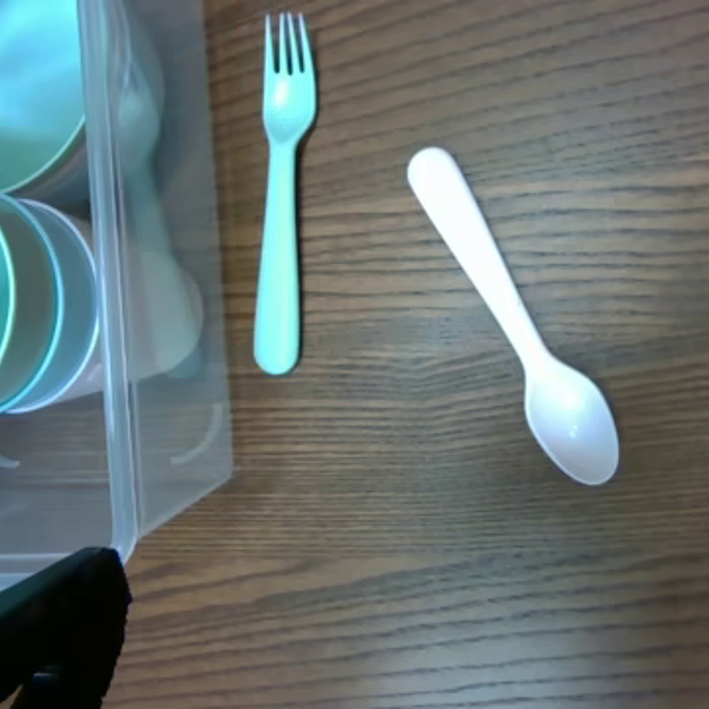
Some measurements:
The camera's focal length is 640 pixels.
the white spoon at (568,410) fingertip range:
0.182 m.
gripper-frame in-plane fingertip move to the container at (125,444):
0.098 m to the left, 0.045 m down.
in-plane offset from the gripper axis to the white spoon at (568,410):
0.061 m to the right, 0.061 m down.
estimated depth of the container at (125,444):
0.211 m.
